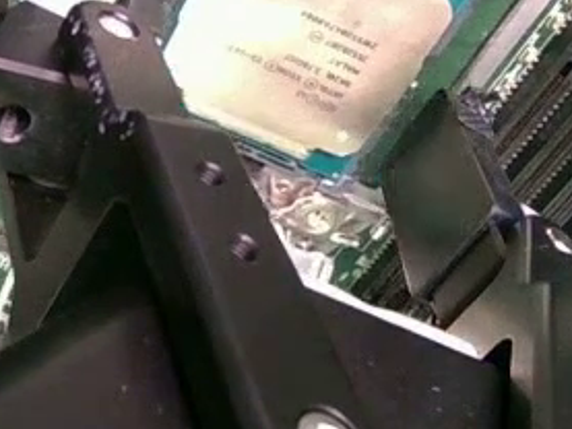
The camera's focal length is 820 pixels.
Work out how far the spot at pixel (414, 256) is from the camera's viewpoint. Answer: 13.8 cm
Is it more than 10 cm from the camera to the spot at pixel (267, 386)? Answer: No
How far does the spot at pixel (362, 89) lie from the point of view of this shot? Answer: 15.2 cm
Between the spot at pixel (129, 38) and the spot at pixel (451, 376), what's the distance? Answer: 5.8 cm
